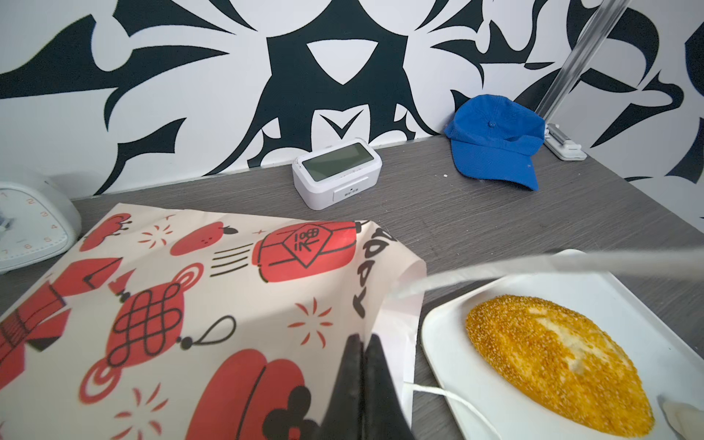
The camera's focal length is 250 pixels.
Question: What's the distance to the spot at pixel (390, 99) from the camera position?
1. 0.245 m 2. 0.063 m 3. 0.124 m 4. 0.484 m
Answer: 4. 0.484 m

Question: Range to the spot at pixel (410, 212)?
1. 0.199 m 2. 0.399 m 3. 0.799 m
Answer: 2. 0.399 m

Question: The spot at pixel (390, 99) to the spot at pixel (497, 129), how far?
1. 0.147 m 2. 0.507 m 3. 0.273 m
Answer: 3. 0.273 m

Question: what depth is the spot at pixel (201, 92) at
1. 1.206 m 2. 0.351 m 3. 0.651 m
Answer: 2. 0.351 m

Question: please estimate depth for the spot at pixel (418, 251)
1. 0.647 m 2. 0.354 m
Answer: 2. 0.354 m

Question: What's the z-distance of the spot at pixel (172, 198) from the camera?
1. 1.018 m 2. 0.365 m 3. 0.723 m 4. 0.514 m
Answer: 2. 0.365 m

Question: Find the real distance, not the image one, between the spot at pixel (201, 92) and the spot at pixel (551, 66).
1. 3.179 m 2. 0.373 m 3. 1.556 m 4. 0.761 m
Answer: 4. 0.761 m

